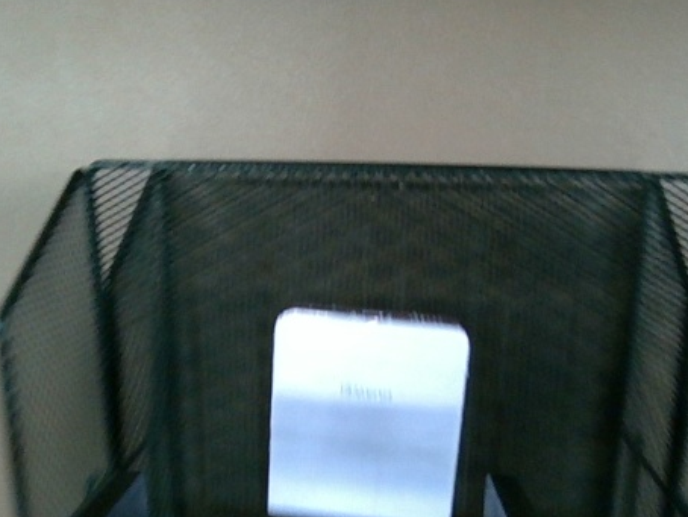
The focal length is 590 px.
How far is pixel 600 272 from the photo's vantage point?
0.948 feet

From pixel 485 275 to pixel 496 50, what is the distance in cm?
10.8

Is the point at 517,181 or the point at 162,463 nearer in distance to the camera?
the point at 517,181

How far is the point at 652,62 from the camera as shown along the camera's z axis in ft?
0.903

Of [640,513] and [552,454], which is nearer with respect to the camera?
[640,513]

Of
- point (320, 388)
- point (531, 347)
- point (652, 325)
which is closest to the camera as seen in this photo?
point (320, 388)

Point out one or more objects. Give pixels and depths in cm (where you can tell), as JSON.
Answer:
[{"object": "mesh basket", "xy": [55, 305]}, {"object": "lilac-white phone", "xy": [367, 419], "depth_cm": 22.6}]

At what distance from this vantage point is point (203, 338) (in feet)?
1.015

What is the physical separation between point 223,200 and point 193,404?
0.364ft

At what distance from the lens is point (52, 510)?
20.9 centimetres

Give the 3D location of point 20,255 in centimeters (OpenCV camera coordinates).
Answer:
(-17.1, -0.1, 31.3)

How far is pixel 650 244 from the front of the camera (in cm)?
27.8

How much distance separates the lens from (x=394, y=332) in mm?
220

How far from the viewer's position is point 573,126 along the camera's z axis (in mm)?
282

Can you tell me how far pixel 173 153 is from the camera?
29.9cm

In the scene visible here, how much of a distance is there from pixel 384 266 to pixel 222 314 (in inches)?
3.47

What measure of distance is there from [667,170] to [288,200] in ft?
0.612

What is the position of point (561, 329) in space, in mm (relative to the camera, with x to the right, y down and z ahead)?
(111, 36, 295)
